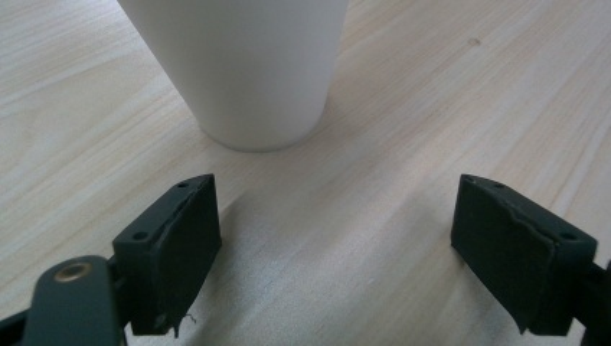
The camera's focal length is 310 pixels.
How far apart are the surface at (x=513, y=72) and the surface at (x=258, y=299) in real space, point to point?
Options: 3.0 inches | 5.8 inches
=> 5.8 inches
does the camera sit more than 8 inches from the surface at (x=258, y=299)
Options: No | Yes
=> No
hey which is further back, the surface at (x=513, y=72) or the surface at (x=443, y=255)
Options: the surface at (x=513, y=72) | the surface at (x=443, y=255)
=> the surface at (x=513, y=72)
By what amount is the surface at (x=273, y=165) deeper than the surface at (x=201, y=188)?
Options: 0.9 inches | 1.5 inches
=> 1.5 inches
